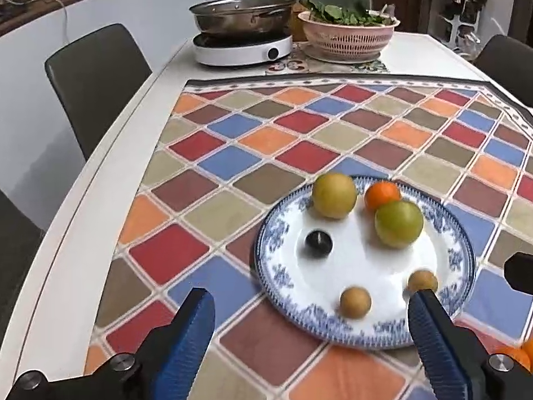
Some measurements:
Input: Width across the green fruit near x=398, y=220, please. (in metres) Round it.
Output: approximately 0.05 metres
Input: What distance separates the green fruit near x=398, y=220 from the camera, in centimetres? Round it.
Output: approximately 32 centimetres
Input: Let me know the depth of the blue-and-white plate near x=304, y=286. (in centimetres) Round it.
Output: approximately 30 centimetres
